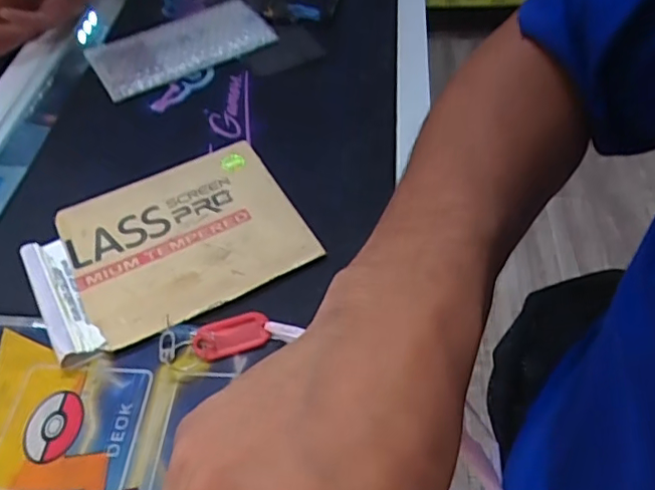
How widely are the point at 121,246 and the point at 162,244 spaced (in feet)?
0.095

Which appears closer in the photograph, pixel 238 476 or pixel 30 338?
pixel 238 476

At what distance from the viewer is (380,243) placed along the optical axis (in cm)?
22.8

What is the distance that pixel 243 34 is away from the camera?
541 mm

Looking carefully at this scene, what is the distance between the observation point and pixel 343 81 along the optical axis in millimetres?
442

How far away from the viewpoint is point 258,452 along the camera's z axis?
155 millimetres

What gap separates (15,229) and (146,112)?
14.6 centimetres

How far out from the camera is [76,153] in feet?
1.532

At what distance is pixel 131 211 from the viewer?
0.416 metres

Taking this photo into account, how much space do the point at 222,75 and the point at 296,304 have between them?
0.243 m

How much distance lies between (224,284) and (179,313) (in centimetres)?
3.4

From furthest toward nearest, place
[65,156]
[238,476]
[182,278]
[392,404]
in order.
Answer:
[65,156], [182,278], [392,404], [238,476]

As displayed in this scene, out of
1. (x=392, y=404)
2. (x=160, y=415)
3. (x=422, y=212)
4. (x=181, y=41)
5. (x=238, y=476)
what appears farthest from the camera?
(x=181, y=41)

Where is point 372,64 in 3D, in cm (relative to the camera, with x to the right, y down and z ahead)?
(3.1, -12.6, 40.7)

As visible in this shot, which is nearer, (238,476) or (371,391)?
(238,476)

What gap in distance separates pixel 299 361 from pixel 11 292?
0.277 meters

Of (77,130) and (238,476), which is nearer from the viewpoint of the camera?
(238,476)

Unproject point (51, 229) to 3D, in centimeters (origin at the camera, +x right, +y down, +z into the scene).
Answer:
(-19.5, -1.1, 41.2)

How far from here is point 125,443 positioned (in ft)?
1.054

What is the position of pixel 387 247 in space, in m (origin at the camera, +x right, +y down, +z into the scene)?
(0.023, 0.001, 0.223)

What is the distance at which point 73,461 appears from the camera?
1.035 feet

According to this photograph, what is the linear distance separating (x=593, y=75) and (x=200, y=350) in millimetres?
259

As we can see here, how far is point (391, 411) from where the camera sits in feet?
0.561
